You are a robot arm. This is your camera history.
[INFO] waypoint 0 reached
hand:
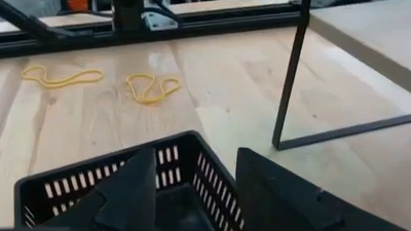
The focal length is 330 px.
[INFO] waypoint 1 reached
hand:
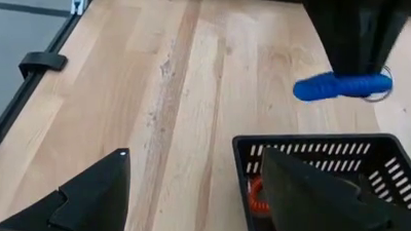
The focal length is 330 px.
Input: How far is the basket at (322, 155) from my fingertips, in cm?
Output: 25.5
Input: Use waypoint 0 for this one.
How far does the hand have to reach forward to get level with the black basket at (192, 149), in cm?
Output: 16.5
